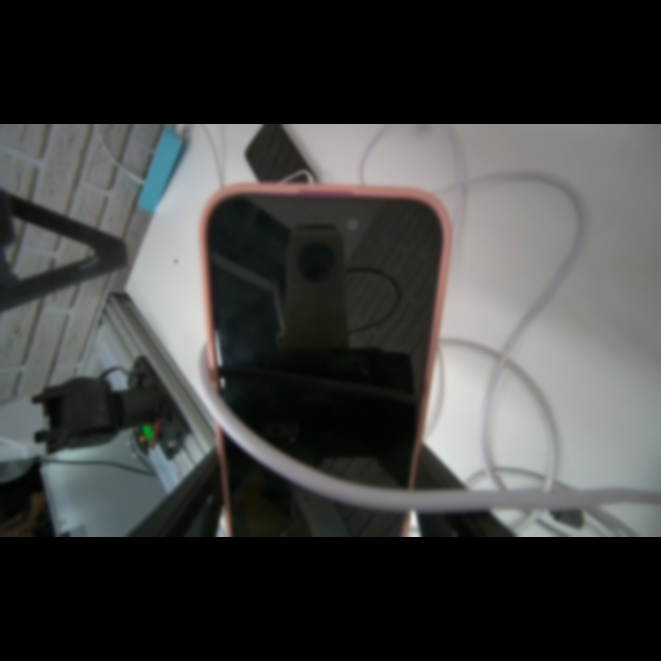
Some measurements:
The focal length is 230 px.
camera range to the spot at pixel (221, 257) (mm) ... 72
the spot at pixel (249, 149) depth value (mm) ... 370
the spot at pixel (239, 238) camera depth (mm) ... 70
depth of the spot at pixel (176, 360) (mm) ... 432
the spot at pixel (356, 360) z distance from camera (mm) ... 78
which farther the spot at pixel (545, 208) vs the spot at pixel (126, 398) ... spot at pixel (126, 398)
